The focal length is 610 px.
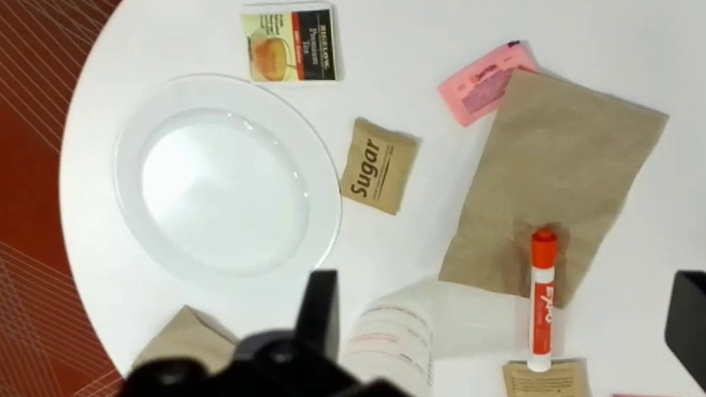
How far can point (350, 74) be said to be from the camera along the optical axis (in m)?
0.428

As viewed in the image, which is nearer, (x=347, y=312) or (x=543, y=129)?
(x=543, y=129)

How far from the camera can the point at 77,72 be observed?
76.6 cm

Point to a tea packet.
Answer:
[290, 42]

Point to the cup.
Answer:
(395,334)

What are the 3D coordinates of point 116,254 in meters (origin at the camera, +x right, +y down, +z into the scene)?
(-0.204, 0.049, 0.542)

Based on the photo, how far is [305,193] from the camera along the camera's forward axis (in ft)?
1.538

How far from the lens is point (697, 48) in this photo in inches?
14.81

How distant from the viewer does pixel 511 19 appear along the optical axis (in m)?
0.391

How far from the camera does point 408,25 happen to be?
406 millimetres

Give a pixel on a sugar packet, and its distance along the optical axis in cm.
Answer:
(380, 166), 44.5 cm

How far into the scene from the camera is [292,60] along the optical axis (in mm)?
429

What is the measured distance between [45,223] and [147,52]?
547 mm

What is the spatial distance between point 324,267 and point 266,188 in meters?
0.080

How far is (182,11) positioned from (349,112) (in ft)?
0.435

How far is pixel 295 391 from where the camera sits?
10.3 centimetres

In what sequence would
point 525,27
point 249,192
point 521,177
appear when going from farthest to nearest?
point 249,192 → point 521,177 → point 525,27

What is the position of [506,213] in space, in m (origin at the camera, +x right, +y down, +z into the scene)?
(0.112, 0.011, 0.440)

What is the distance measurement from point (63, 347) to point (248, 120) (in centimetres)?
73.1

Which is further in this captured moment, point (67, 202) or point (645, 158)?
point (67, 202)
